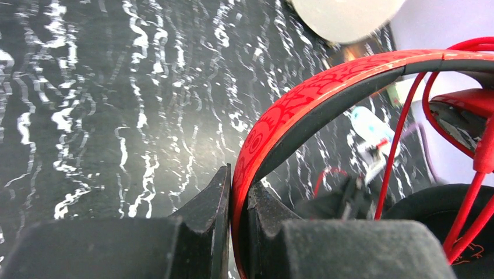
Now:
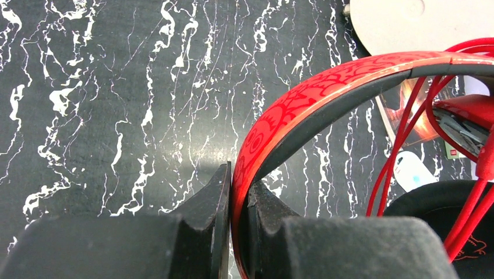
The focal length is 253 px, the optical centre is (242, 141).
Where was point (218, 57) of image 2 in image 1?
[190, 58]
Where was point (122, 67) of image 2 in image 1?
[109, 81]
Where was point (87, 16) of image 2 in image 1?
[67, 42]
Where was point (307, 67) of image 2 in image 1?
[265, 53]
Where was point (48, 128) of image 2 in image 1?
[58, 145]
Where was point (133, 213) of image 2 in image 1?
[149, 201]
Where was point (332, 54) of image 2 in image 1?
[284, 38]
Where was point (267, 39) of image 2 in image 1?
[228, 35]
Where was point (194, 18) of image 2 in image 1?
[162, 28]
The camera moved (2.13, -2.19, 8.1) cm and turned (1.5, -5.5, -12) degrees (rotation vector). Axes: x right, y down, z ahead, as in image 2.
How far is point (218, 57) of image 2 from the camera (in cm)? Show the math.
In image 1: (190, 58)
Lens distortion: small
Corrected for the turn = (190, 58) rotated by (-1.5, 5.5, 12) degrees = (232, 60)
Shift in x = 232 - 218 = 14 px
Pixels from centre = 232 - 242 = -10 px
Depth = (focal length · move right - pixels from centre · move ahead) / shift = (253 · 2.13 - (-10) · 8.1) / 14 = (538.89 - (-81)) / 14 = 619.89 / 14 = 44.3 cm
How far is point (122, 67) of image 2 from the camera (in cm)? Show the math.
In image 1: (109, 81)
Lens distortion: small
Corrected for the turn = (109, 81) rotated by (-1.5, 5.5, 12) degrees = (153, 68)
Shift in x = 153 - 122 = 31 px
Pixels from centre = 153 - 242 = -89 px
Depth = (focal length · move right - pixels from centre · move ahead) / shift = (253 · 2.13 - (-89) · 8.1) / 31 = (538.89 - (-720.9)) / 31 = 1259.79 / 31 = 40.6 cm
